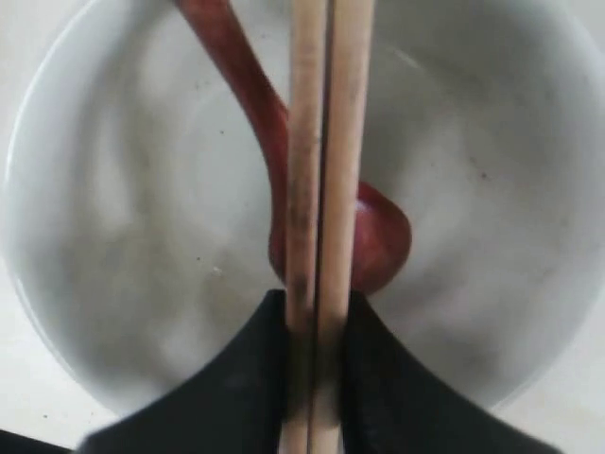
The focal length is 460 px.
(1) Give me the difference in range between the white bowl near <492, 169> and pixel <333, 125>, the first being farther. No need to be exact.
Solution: 5cm
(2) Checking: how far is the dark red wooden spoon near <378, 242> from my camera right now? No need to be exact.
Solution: 13cm
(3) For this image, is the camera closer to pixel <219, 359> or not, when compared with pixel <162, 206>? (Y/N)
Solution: Y
